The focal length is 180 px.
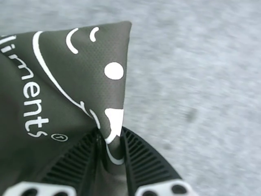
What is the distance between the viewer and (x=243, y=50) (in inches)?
7.56

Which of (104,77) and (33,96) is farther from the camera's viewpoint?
(33,96)

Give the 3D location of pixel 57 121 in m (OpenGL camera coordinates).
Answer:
(-0.055, -0.017, -0.132)

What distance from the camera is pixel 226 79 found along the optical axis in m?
0.188

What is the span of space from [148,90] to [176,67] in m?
0.037

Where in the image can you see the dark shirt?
(61, 82)

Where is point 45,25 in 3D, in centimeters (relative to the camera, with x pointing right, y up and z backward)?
(-8.5, 7.1, -18.0)

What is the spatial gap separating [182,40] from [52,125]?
14.4cm

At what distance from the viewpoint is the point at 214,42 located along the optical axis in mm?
190

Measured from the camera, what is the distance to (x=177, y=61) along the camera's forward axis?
18.5 centimetres

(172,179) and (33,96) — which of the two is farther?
(33,96)

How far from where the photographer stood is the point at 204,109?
0.610ft

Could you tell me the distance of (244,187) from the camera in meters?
0.192

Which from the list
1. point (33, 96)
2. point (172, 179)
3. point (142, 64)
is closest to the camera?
point (172, 179)

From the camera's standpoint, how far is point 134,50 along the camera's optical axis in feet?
0.600

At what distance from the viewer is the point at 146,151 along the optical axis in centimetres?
10.1

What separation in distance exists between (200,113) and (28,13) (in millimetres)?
197
